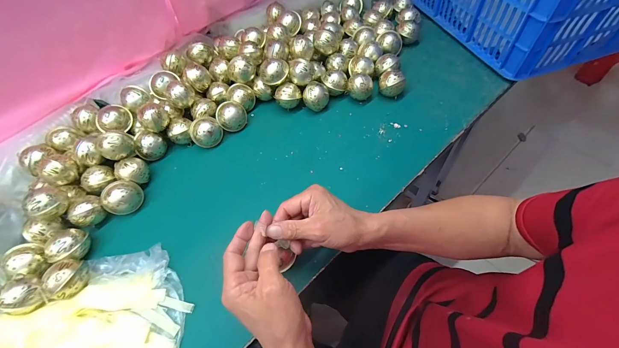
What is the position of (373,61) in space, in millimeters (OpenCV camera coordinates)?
(154, -269, 673)

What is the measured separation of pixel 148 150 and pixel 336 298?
52.7 cm

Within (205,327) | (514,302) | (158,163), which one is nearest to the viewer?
(514,302)

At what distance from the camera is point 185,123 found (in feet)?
1.968

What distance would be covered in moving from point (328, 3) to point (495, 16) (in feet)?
1.475

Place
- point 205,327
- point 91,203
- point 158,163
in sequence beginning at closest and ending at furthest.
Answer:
point 205,327 → point 91,203 → point 158,163

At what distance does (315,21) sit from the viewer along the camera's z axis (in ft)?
2.623

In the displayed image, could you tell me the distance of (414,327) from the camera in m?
0.462

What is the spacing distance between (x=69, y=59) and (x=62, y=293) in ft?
2.334

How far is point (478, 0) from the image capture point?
688 millimetres

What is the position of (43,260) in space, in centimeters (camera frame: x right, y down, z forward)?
(-45.0, 14.6, 47.6)

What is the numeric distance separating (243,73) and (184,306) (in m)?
0.468

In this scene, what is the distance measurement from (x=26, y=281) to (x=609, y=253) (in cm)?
73.7

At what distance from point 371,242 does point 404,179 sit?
19.4cm

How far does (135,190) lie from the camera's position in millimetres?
528

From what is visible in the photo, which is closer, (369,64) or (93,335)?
(93,335)

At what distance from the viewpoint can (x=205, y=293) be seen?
1.417 feet

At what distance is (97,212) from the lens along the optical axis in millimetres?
514

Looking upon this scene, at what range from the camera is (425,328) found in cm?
42.7

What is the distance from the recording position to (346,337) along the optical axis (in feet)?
1.870

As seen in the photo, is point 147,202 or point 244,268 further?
point 147,202

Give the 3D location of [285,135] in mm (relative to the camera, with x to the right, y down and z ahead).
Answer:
(-51, -82, 598)
